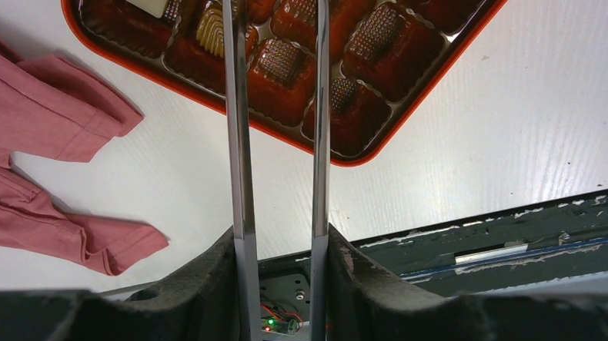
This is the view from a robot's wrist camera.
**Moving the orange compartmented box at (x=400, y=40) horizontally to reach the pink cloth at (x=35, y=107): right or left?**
left

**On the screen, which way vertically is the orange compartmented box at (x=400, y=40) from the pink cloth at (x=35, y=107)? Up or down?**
up

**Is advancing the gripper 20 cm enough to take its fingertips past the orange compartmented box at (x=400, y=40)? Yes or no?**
yes

